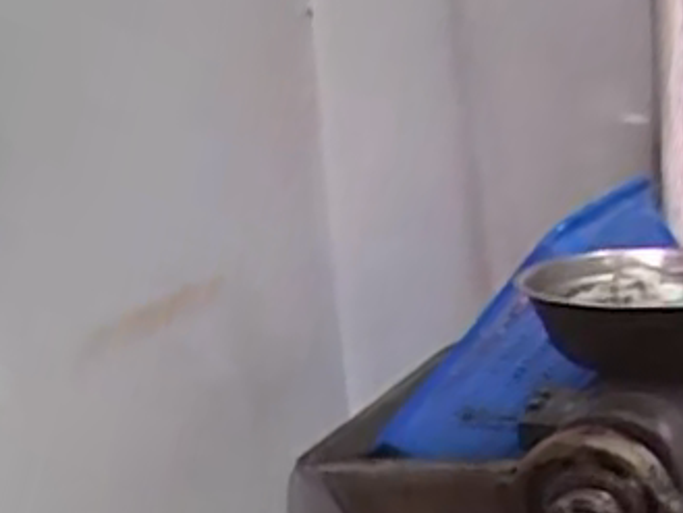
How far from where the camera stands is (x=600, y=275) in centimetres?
99.8

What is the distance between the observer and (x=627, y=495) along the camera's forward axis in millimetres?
816

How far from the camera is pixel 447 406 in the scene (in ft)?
4.302

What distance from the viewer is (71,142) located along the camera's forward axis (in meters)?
1.791

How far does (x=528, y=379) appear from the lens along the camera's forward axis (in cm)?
124.1

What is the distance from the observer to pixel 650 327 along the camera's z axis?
0.878m

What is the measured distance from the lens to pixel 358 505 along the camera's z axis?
1289 mm
